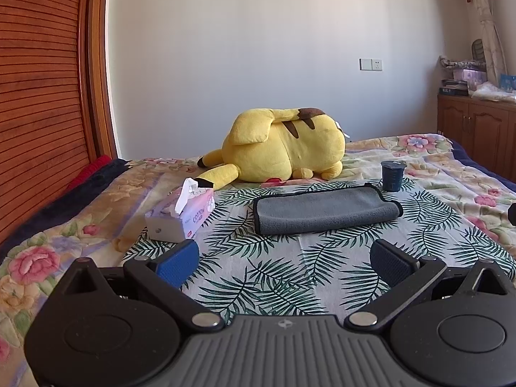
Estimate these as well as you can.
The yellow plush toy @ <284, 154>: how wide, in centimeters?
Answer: 21.3 centimeters
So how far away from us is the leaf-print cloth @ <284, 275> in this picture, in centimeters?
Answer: 37.0 centimeters
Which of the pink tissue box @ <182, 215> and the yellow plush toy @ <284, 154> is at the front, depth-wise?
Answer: the pink tissue box
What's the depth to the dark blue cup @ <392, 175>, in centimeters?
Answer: 62.6 centimeters
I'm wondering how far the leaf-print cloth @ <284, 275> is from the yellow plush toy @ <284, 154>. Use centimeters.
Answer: 47.3 centimeters
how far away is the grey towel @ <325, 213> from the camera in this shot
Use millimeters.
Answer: 533 millimeters
